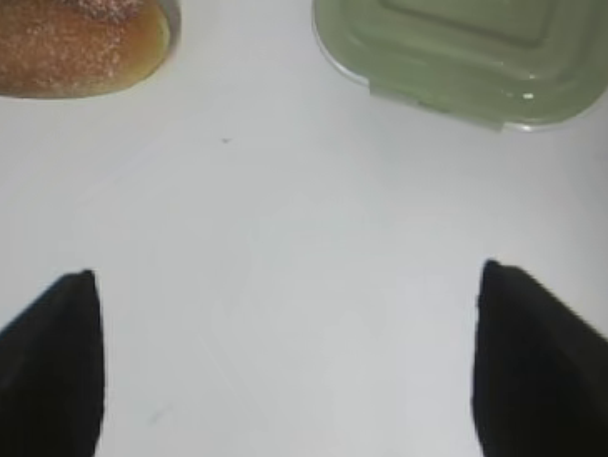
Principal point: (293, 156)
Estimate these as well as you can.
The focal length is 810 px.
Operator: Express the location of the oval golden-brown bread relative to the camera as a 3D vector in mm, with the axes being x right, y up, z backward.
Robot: -96, 52, -303
